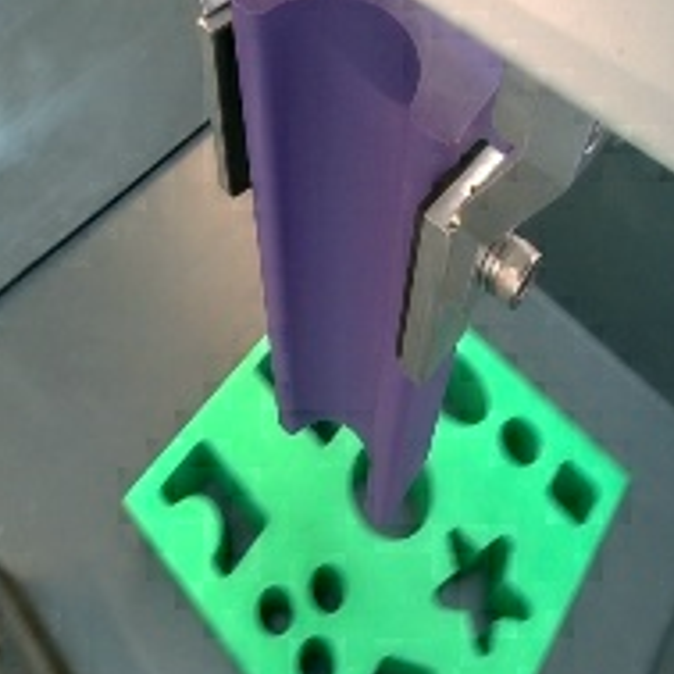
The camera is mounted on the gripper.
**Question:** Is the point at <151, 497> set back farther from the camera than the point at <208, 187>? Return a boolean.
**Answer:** false

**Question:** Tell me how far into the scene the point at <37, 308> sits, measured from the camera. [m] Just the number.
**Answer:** 0.446

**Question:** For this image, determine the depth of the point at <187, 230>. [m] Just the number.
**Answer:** 0.492

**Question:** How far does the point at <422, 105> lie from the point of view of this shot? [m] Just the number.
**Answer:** 0.119

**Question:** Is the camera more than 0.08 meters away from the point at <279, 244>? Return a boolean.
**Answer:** true

